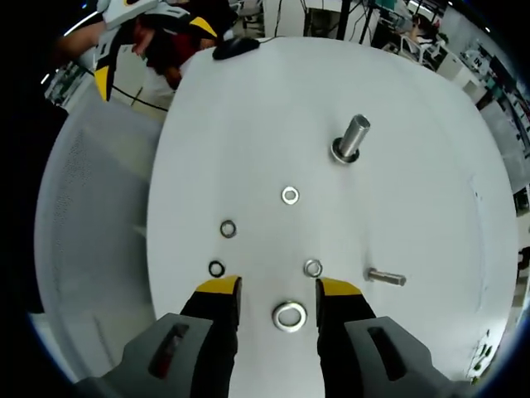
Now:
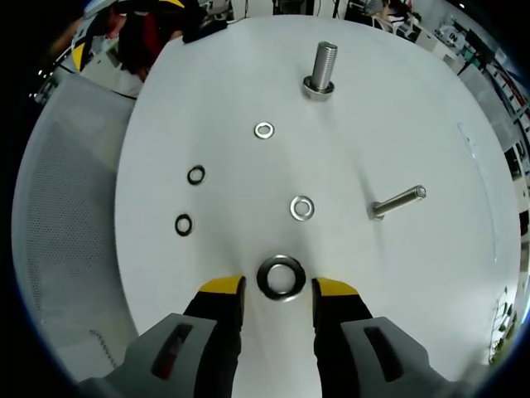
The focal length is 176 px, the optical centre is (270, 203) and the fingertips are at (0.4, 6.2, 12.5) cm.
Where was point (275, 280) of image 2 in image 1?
[284, 317]
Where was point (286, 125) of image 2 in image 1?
[309, 189]
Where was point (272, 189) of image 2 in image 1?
[291, 251]
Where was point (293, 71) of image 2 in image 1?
[322, 125]
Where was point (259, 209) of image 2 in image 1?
[279, 266]
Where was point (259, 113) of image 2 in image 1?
[286, 174]
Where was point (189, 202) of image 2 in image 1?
[221, 252]
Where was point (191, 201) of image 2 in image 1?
[223, 251]
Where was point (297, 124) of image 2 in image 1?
[319, 191]
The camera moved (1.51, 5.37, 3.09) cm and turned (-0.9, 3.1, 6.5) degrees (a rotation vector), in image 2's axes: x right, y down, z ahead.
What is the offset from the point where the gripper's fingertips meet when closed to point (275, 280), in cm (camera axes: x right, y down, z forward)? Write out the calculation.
Same point in image 1: (284, 317)
Lens distortion: too large to triangulate
Estimated depth ≈ 12.2 cm
Right of the camera ≈ 0.3 cm
Down from the camera ≈ 5.7 cm
From the fingertips = (right, down, depth) − fingertips = (0.3, 5.7, 12.2) − (0.4, 6.2, 12.5) = (-0.1, -0.5, -0.3) cm
Is that point where the fingertips would close? yes
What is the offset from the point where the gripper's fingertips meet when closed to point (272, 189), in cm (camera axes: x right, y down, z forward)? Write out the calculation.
Same point in image 1: (291, 251)
Lens distortion: small
With the camera's turn undone = (291, 251) rotated by (0.9, -3.1, -6.5) degrees = (286, 246)
Parallax in y = 246 − 189 = 57 px
Pixels from centre = 246 − 203 = 43 px
Depth = (focal length × move down − pixels from centre × move ahead) ÷ parallax = (176 × 5.37 − 43 × 3.09) ÷ 57 = (945.12 − 132.87) ÷ 57 = 812.25 ÷ 57 = 14.2 cm
Right of the camera = (x − centre x) × depth ÷ focal length = (272 − 270) × 14.2 ÷ 176 = 0.2 cm
Down from the camera = (y − centre y) × depth ÷ focal length = (189 − 203) × 14.2 ÷ 176 = -1.1 cm
From the fingertips = (right, down, depth) − fingertips = (0.2, -1.1, 14.2) − (0.4, 6.2, 12.5) = (-0.2, -7.3, 1.7) cm
Is that point where the fingertips would close? no
